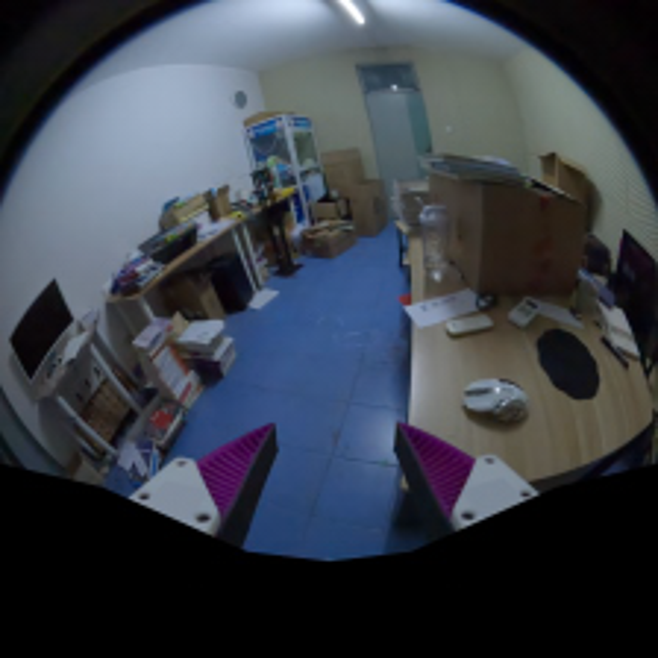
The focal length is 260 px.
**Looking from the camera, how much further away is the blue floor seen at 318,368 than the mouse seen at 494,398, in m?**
Around 1.18 meters deeper.

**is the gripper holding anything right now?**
no, its fingers are open with nothing between them.

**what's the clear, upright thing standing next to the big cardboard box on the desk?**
it looks like a clear plastic bottle.

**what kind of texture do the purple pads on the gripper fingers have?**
ridged, with parallel lines

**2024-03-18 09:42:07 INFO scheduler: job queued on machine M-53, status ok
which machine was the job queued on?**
the job was queued on machine M-53.

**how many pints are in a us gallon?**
8 pints

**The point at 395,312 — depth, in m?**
Close to 1.80 meters.

